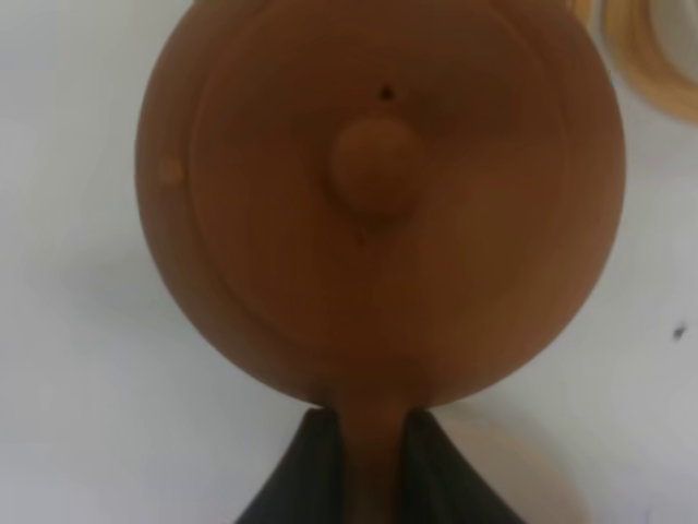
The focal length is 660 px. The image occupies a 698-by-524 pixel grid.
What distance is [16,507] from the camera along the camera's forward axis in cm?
25.1

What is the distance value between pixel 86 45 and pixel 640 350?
0.22 metres

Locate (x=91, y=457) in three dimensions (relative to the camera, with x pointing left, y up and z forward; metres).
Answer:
(0.094, -0.072, 0.245)

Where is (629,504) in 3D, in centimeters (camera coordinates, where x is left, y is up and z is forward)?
(-10.2, -8.9, 24.3)

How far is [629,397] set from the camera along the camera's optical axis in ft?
0.79

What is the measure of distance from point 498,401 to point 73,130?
0.17m

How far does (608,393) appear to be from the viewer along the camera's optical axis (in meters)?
0.24

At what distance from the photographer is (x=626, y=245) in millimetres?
228

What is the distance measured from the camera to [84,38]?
0.730ft

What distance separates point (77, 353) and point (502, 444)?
0.16 meters

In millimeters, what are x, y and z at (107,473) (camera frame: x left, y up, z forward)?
(88, -78, 245)

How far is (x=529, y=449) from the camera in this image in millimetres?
242

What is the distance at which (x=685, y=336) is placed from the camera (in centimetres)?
23.1

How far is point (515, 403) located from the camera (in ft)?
0.79

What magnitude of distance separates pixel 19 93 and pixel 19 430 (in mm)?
121

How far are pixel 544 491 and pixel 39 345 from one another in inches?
7.46

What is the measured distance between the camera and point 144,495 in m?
0.24
